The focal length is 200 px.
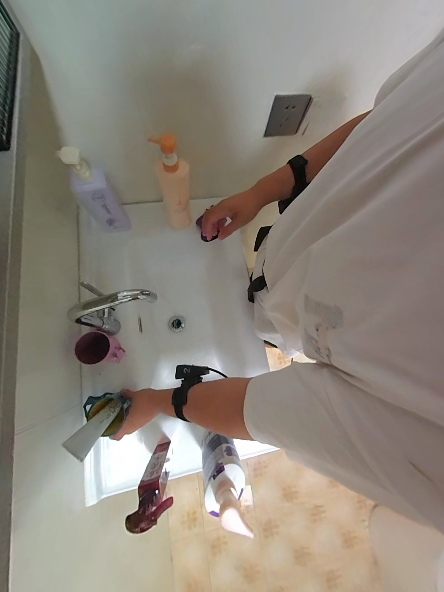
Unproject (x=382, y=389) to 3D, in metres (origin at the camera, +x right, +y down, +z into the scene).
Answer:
(0.116, 0.067, 0.143)

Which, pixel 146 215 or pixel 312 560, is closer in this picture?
pixel 146 215

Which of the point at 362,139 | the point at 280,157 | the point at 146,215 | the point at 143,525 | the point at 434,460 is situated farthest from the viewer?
the point at 146,215

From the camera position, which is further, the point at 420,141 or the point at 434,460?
the point at 420,141

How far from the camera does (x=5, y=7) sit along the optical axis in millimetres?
265

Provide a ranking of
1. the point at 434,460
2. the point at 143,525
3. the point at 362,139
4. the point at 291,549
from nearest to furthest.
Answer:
the point at 434,460 < the point at 362,139 < the point at 143,525 < the point at 291,549

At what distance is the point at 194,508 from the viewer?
44.84 inches

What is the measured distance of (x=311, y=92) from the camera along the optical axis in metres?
0.436

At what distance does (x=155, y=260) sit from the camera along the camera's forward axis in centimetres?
76.1

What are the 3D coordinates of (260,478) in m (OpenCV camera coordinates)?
(0.234, 1.101, 1.199)

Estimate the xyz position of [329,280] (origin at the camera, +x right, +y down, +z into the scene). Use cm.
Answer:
(11.0, -1.6, 20.5)

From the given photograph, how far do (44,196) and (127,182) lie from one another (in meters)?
0.203

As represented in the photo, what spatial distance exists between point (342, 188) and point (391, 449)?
235 millimetres

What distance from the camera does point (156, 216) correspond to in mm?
685

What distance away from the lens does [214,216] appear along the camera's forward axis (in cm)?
44.3

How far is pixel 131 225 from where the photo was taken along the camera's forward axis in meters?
0.661

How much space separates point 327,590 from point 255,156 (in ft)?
7.056

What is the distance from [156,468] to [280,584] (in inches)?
55.68

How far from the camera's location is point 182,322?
75.1cm

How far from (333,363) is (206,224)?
0.380 m

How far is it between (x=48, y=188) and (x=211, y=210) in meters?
0.397

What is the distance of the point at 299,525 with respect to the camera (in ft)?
3.776

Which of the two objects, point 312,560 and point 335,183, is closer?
point 335,183
